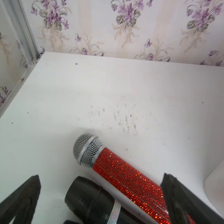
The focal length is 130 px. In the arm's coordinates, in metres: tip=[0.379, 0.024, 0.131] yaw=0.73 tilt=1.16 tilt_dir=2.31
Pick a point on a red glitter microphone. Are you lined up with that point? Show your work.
Red glitter microphone: pixel (128, 180)
Going straight down, the gripper lands at: (103, 197)
Offset right in the image ≈ 0.036 m
Offset up in the image ≈ 0.020 m
Image right, in the arm's axes = (cos(yaw), sin(yaw)) = (cos(0.73), sin(0.73)) = (0.745, 0.667)
Image up, in the arm's axes = (-sin(yaw), cos(yaw)) = (-0.667, 0.745)
Move = offset right × image right + offset up × image up = 0.036 × (0.745, 0.667) + 0.020 × (-0.667, 0.745) = (0.013, 0.039) m
New position = tip + move = (0.379, 0.024) + (0.013, 0.039) = (0.392, 0.063) m
Length of the move = √(0.013² + 0.039²) = 0.041 m
Lined up (within 0.02 m)? 0.041 ≥ 0.02, so no
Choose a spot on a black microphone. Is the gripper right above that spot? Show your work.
Black microphone: pixel (90, 197)
Going straight down, the gripper lands at: (103, 197)
Offset right in the image ≈ -0.016 m
Offset up in the image ≈ 0.000 m
Image right, in the arm's axes = (cos(yaw), sin(yaw)) = (cos(0.73), sin(0.73)) = (0.745, 0.667)
Image up, in the arm's axes = (-sin(yaw), cos(yaw)) = (-0.667, 0.745)
Move = offset right × image right + offset up × image up = -0.016 × (0.745, 0.667) + 0.000 × (-0.667, 0.745) = (-0.012, -0.011) m
New position = tip + move = (0.379, 0.024) + (-0.012, -0.011) = (0.367, 0.013) m
Length of the move = √((-0.012)² + (-0.011)²) = 0.016 m
Lined up (within 0.02 m)? 0.016 < 0.02, so yes
